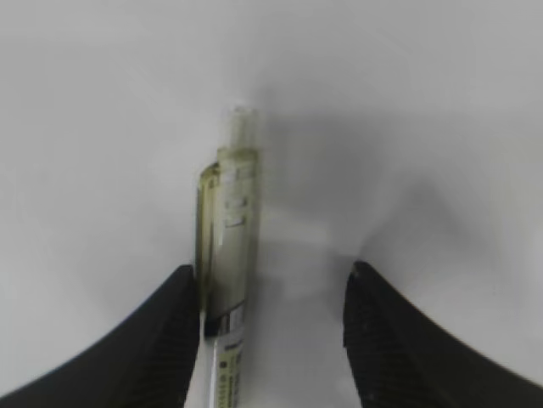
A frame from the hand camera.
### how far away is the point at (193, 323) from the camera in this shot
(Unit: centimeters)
about 10.8 centimeters

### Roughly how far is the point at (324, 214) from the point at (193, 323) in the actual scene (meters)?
about 0.045 meters

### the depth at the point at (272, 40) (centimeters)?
about 10.6 centimeters

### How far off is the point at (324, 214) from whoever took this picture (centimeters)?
about 11.7 centimeters

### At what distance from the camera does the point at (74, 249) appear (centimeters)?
about 12.6 centimeters

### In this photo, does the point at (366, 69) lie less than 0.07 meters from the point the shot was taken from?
nope

